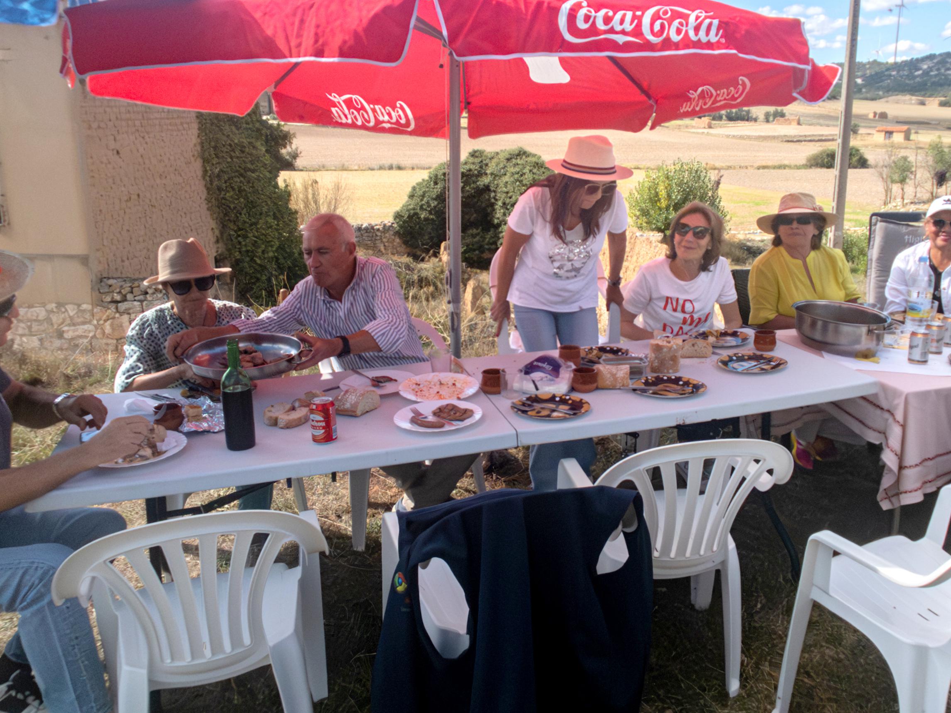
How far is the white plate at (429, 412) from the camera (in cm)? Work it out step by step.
Edge pixels: (393, 419), (482, 415)
Physical size ≈ 32.1 cm
Apparent size = √((482 - 393)² + (419 - 415)²) = 89 px
Focal length ≈ 780 px
Distance from the camera = focal length × physical size / apparent size = 780 × 32.1 / 89 = 281.3 cm
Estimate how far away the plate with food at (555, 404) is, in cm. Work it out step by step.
Edge pixels: (510, 406), (590, 406)
Physical size ≈ 30.1 cm
Apparent size = 590 - 510 = 80 px
Distance from the camera = focal length × physical size / apparent size = 780 × 30.1 / 80 = 293.5 cm
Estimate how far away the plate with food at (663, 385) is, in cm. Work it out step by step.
Edge pixels: (630, 386), (706, 386)
Physical size ≈ 31.3 cm
Apparent size = 706 - 630 = 76 px
Distance from the camera = focal length × physical size / apparent size = 780 × 31.3 / 76 = 321.2 cm
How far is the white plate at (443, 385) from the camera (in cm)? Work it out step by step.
Edge pixels: (399, 389), (478, 385)
Physical size ≈ 32.5 cm
Apparent size = √((478 - 399)² + (389 - 385)²) = 79 px
Distance from the camera = focal length × physical size / apparent size = 780 × 32.5 / 79 = 320.9 cm
